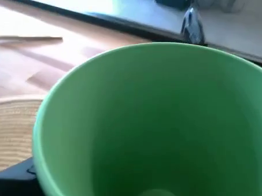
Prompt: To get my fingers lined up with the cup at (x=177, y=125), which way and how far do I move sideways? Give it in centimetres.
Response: Right 0.8 cm.

